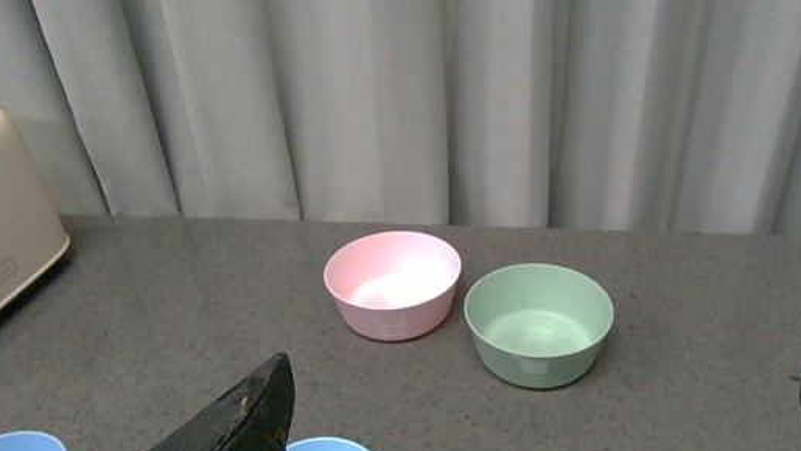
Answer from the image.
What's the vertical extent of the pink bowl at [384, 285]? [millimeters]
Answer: 47 millimetres
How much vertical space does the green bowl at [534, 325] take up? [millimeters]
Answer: 44 millimetres
